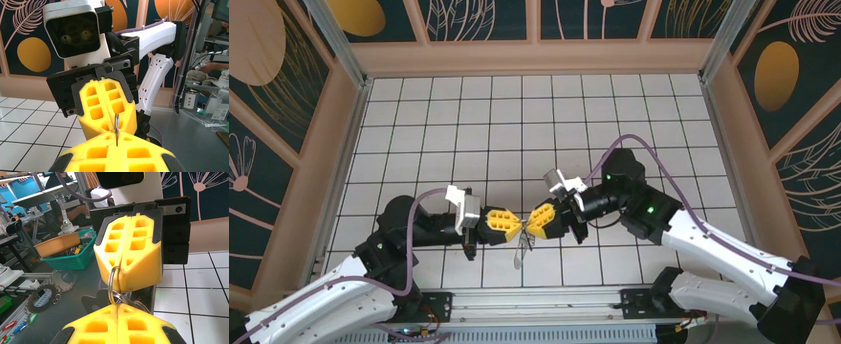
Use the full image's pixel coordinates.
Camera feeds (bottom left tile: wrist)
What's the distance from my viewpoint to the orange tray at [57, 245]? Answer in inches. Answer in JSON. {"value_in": 26.6}
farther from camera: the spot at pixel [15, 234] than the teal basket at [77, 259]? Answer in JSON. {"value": true}
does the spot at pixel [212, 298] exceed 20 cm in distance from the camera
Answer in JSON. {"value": true}
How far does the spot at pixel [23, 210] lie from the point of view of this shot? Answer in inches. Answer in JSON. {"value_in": 134.7}
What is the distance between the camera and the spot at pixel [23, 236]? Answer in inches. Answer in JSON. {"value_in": 122.3}
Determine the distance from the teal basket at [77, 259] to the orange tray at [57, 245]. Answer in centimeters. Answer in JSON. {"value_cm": 11.6}
